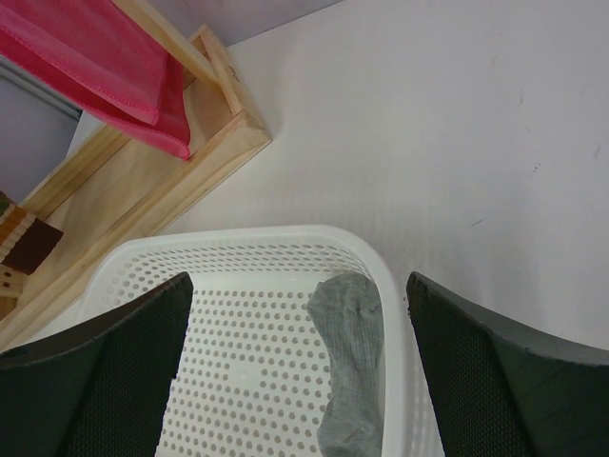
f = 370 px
| fingers to the grey sock forward along the gripper's pointing direction | 0.069 meters |
| the perforated white basket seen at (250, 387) ahead of fingertips along the tool axis | 0.035 meters |
| the perforated white basket offset left or right of the gripper | 0.048 meters left |
| the grey sock horizontal side vs hand | right |
